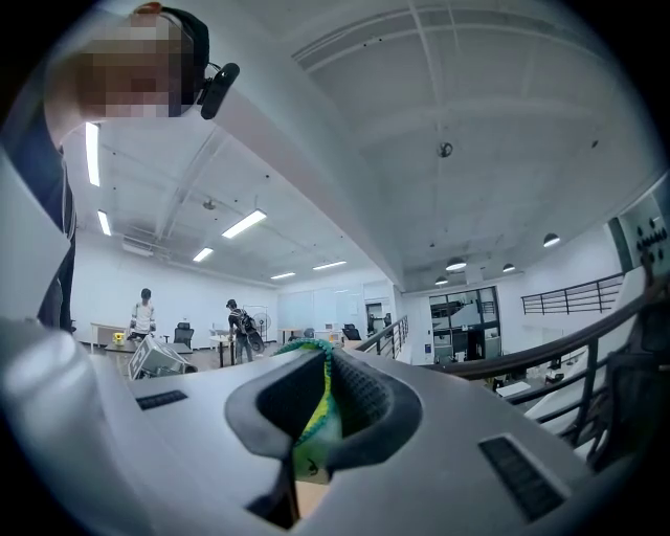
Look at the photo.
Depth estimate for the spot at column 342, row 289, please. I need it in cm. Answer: 587 cm
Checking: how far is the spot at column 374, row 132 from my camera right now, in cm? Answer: 174 cm
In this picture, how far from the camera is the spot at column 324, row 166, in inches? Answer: 40 in
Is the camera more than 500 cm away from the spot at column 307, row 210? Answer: no
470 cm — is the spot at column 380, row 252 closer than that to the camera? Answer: yes
